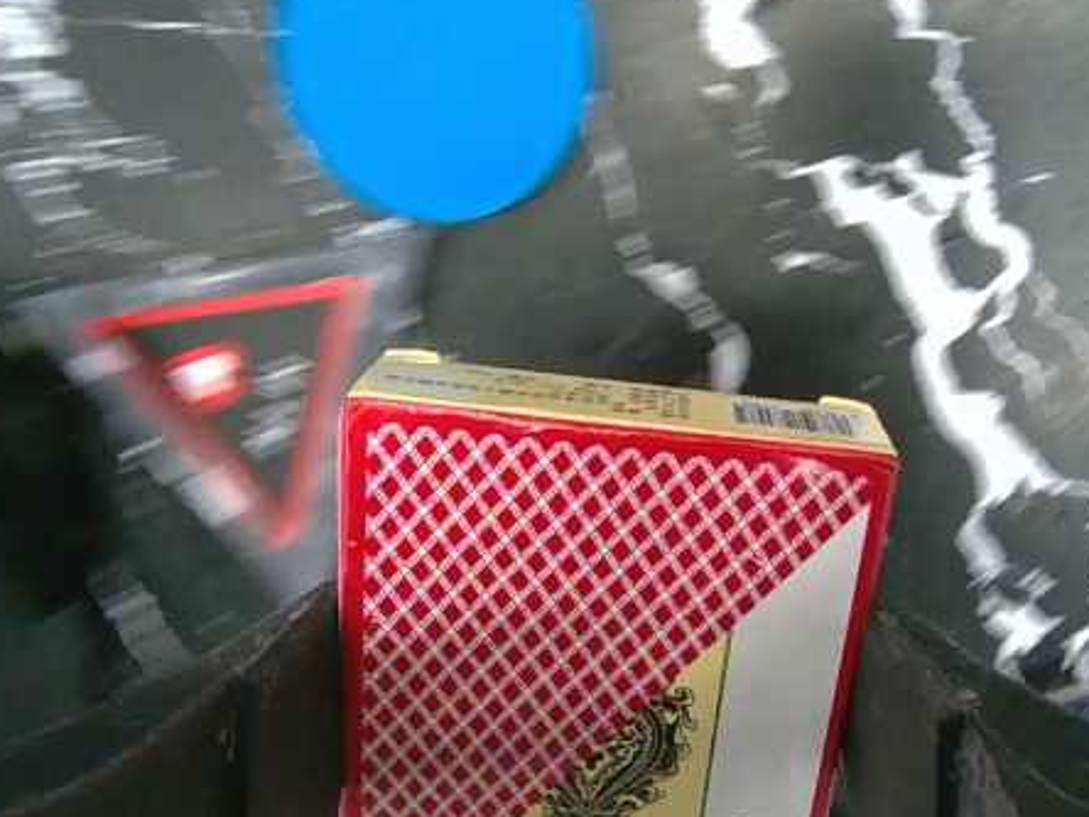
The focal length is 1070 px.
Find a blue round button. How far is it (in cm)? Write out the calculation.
Location: (432, 6)
Edge pixels: (278, 53), (592, 53)
Span in the image = 592 - 278 = 314 px
Physical span ~ 5.1 cm
Depth = focal length * physical span / span in the image = 1070 * 5.1 / 314 = 17.4 cm
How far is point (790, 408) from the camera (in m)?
0.133
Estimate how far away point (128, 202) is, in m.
0.186
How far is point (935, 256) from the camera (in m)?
0.165
